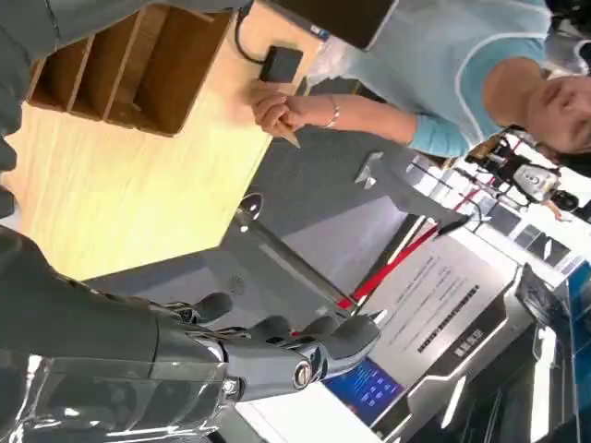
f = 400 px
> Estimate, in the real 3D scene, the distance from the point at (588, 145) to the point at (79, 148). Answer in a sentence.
The distance separating the point at (588, 145) and the point at (79, 148) is roughly 83.9 centimeters.
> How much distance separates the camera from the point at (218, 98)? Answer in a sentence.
The depth of the point at (218, 98) is 56.4 centimeters.
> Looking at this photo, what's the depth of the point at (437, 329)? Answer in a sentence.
Relative to the camera, the point at (437, 329) sits at a depth of 716.2 centimeters.
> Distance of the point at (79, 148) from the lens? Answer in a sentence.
The range from the camera to the point at (79, 148) is 43.0 centimeters.
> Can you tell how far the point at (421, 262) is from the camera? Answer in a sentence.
Measured from the camera, the point at (421, 262) is 726.3 centimeters away.
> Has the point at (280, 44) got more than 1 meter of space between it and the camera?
no
